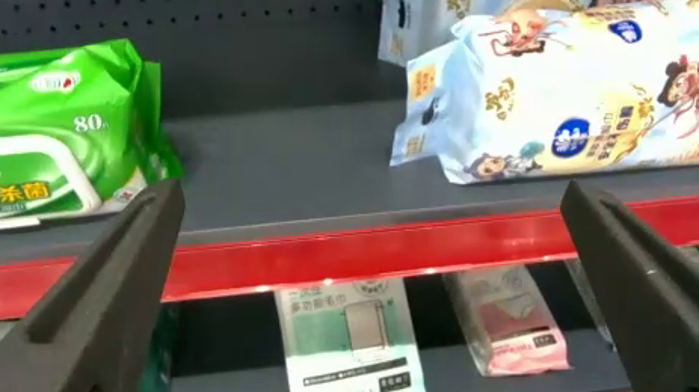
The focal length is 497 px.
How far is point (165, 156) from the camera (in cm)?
35.2
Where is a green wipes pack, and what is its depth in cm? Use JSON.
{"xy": [2, 140], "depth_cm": 27.6}
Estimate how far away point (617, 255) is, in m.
0.11
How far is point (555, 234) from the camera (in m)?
0.35
